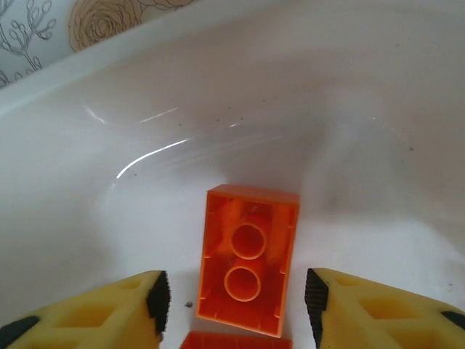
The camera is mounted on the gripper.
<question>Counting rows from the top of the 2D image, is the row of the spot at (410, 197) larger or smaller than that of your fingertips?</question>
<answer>smaller</answer>
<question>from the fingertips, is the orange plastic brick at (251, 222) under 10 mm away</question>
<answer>no</answer>
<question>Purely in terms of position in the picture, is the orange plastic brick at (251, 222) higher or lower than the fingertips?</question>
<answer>higher</answer>
